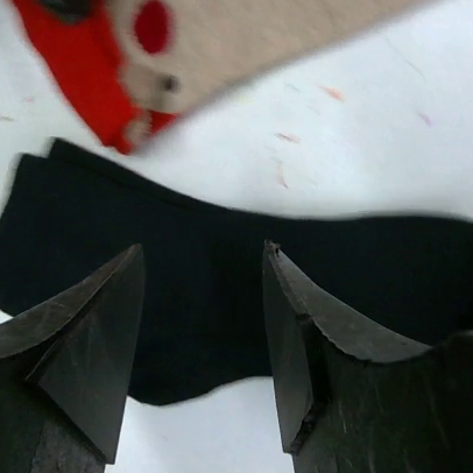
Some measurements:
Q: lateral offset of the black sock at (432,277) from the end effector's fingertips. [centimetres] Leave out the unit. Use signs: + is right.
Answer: 10.4
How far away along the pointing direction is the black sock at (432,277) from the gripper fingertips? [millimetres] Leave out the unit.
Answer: 26
